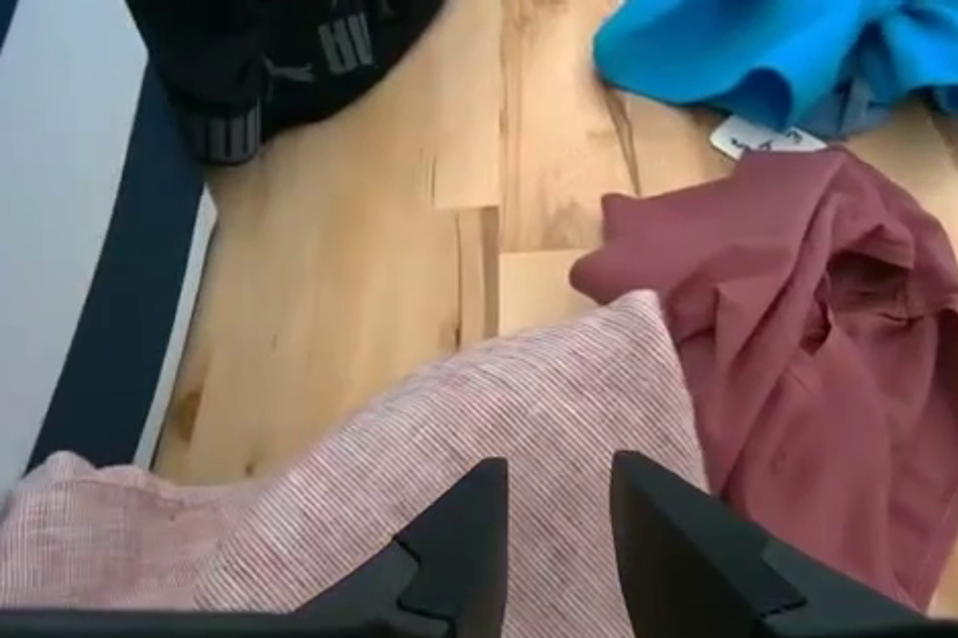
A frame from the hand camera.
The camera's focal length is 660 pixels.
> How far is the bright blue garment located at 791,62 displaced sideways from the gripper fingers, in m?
0.117 m to the right
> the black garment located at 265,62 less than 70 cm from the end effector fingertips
Yes
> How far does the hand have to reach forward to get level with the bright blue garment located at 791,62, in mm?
Approximately 225 mm
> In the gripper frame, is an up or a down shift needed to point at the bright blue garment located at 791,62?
Up
